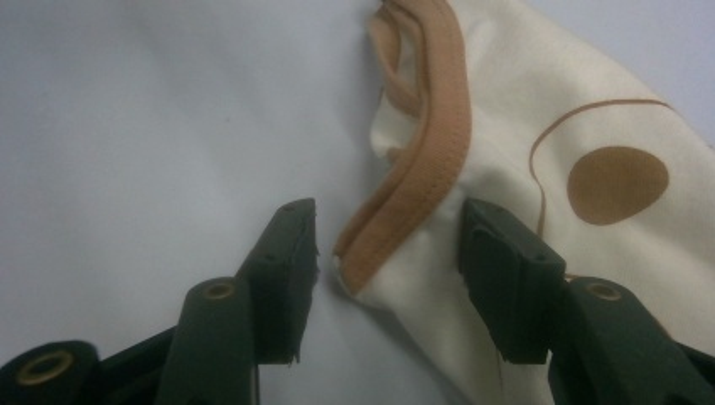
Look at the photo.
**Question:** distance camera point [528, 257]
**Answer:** 2.5 inches

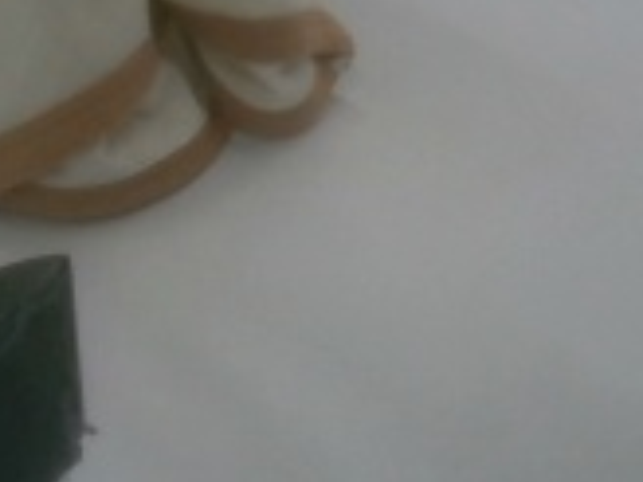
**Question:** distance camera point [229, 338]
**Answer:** 7.6 inches

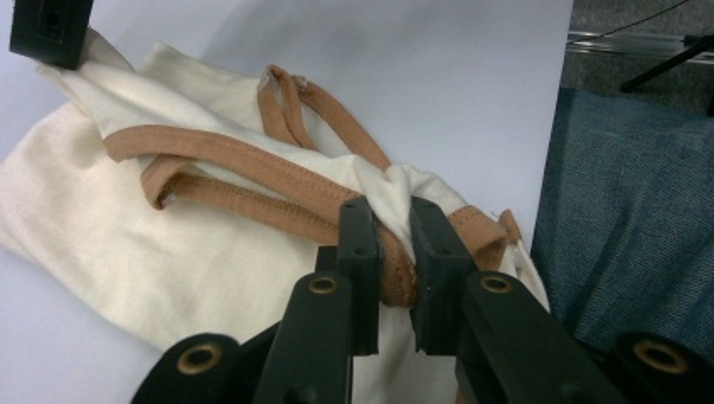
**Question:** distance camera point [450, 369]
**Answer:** 4.3 inches

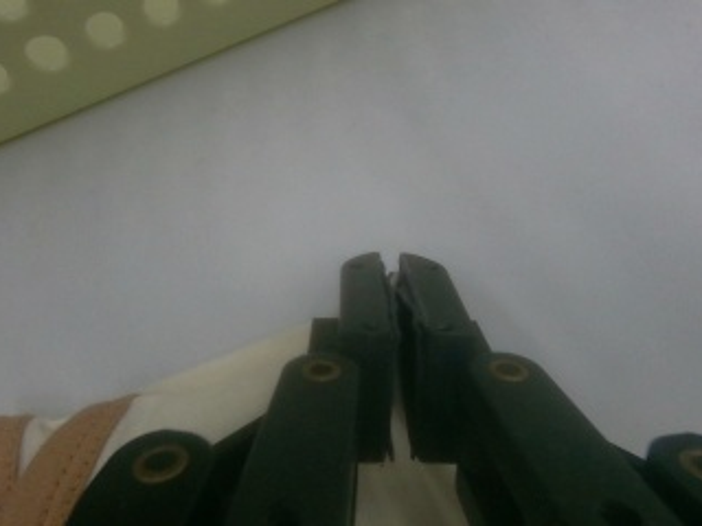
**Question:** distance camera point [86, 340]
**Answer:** 4.5 inches

